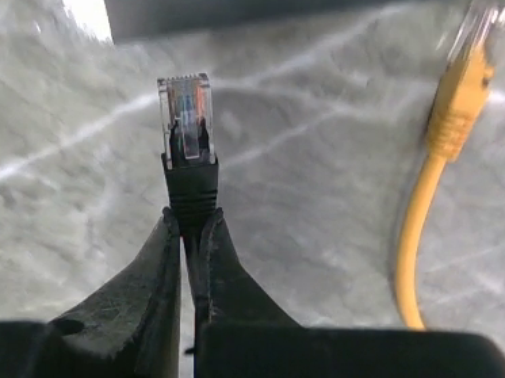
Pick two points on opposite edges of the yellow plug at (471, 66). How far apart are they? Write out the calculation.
True span ≈ 4.3 cm
Endpoints: (441, 156), (491, 7)
Apparent span = √((491 - 441)² + (156 - 7)²) = 157 px
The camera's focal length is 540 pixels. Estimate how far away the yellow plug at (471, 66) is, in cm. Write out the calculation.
Distance = focal length · true span / apparent span = 540 · 4.3 / 157 = 14.8 cm
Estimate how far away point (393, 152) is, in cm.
16.6
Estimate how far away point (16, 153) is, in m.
0.17
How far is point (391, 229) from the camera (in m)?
0.18
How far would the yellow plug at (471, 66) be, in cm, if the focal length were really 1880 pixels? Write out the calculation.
Distance = focal length · true span / apparent span = 1880 · 4.3 / 157 = 51.5 cm
